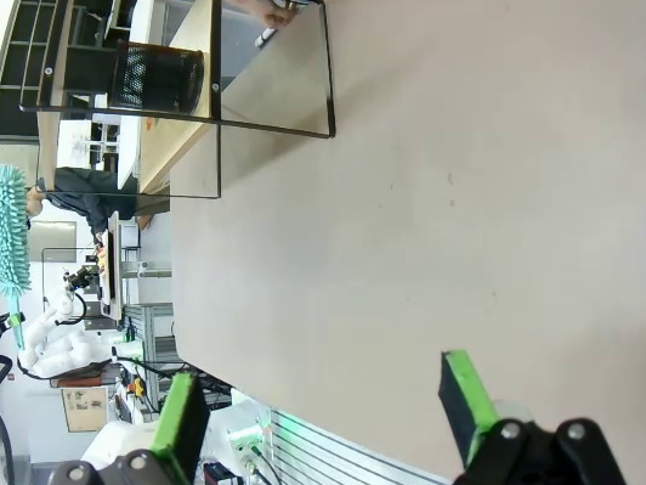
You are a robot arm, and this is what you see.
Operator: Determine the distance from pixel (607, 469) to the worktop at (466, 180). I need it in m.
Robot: 0.316
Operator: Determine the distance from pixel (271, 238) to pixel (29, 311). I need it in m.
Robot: 6.346
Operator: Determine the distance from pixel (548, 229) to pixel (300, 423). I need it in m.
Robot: 0.730
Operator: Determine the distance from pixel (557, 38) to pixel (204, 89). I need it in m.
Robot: 0.357
